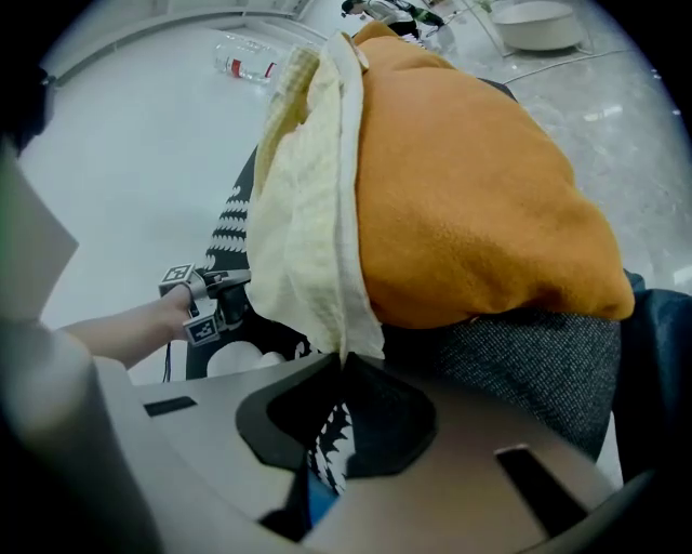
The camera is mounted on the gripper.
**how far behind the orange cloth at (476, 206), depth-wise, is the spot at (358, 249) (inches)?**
About 1.7 in.

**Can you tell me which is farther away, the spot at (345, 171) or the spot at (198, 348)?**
It's the spot at (198, 348).

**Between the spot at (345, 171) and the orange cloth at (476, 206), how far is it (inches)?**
roughly 2.4 in

